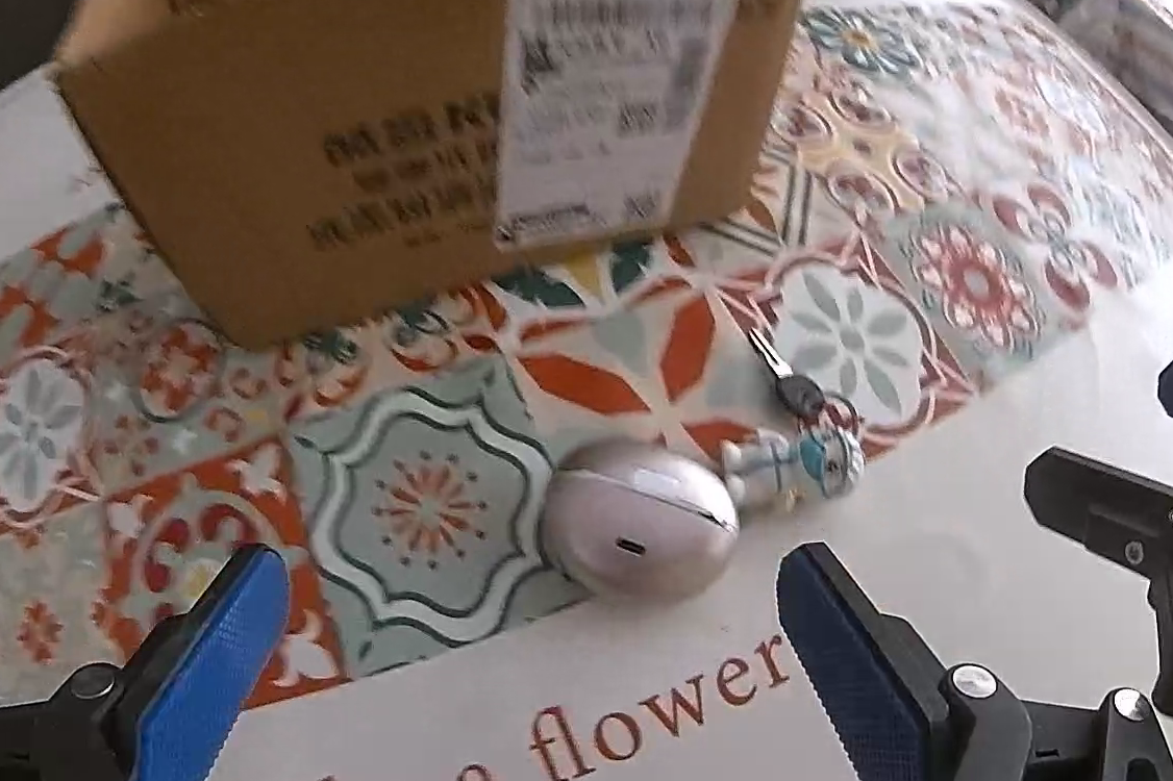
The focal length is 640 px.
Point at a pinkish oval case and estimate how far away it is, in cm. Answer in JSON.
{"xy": [642, 518], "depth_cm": 18.5}
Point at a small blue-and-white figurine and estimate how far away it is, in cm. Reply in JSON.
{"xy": [806, 463], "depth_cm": 19.7}
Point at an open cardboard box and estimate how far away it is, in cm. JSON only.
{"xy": [437, 83], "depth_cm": 17.2}
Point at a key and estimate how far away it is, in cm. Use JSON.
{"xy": [791, 380], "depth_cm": 23.3}
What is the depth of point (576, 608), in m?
0.201
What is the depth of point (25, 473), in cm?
23.0
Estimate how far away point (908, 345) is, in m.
0.244
